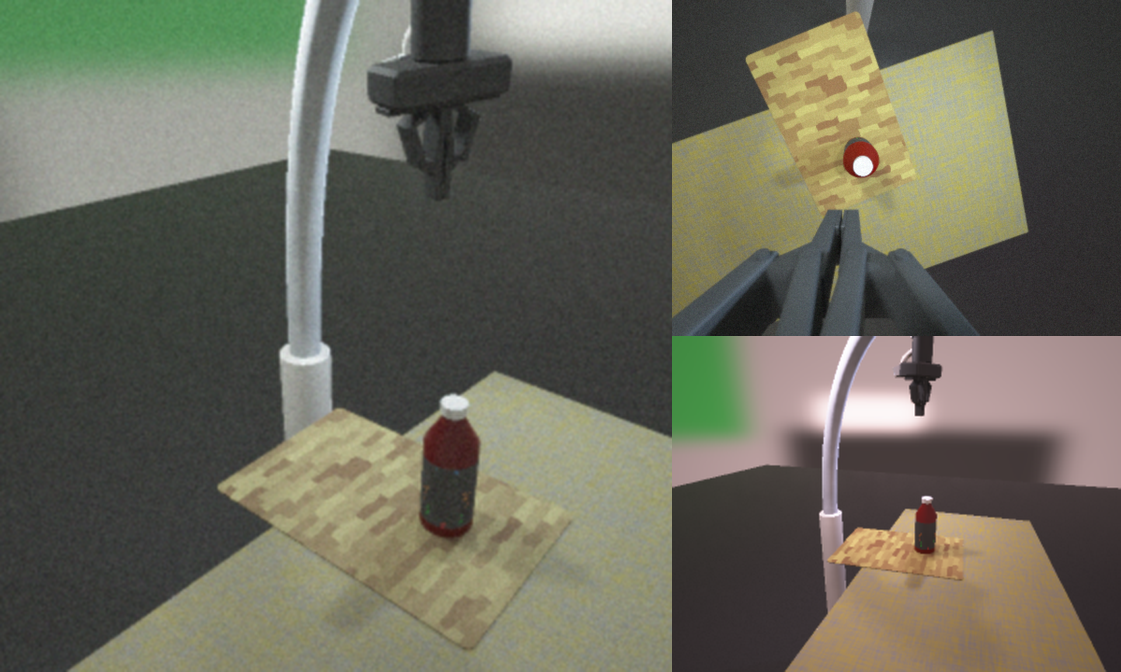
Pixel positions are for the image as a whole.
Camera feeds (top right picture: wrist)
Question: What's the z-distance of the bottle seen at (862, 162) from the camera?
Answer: 33.3 centimeters

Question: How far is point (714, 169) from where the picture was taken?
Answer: 43.5 centimeters

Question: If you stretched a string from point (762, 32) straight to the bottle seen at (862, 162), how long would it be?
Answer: 113.6 centimeters

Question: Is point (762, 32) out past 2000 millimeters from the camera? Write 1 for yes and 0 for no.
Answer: 0

